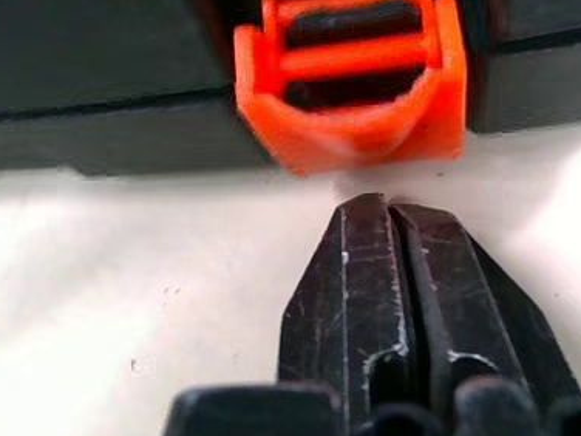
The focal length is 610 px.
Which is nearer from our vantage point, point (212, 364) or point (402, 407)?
point (402, 407)

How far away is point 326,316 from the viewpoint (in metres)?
0.070

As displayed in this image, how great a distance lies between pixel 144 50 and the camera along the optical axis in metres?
0.081

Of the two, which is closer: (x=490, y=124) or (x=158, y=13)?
(x=158, y=13)

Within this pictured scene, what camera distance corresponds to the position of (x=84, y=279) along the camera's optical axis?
122 mm

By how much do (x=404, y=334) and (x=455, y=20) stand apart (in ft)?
0.122

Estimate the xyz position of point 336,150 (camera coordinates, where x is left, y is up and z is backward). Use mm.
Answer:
(-6, 9, -83)

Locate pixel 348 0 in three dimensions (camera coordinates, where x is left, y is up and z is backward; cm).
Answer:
(-0.7, 2.7, -7.5)

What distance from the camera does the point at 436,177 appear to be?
0.107m

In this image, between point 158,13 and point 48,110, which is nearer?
point 158,13

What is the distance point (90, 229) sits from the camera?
0.409 feet

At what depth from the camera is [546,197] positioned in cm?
10.2

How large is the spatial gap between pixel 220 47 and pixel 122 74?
0.56 inches

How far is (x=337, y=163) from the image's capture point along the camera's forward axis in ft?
0.289

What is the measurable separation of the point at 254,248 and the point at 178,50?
1.71 inches

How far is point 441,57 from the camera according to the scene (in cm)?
7.2

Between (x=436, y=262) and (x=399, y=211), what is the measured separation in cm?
1.9
